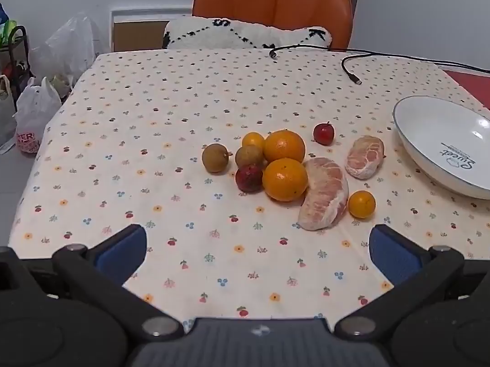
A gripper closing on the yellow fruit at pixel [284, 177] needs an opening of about 1.6 inches.
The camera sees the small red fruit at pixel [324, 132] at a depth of 15.1 inches.
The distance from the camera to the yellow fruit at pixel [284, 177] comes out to 11.5 inches.
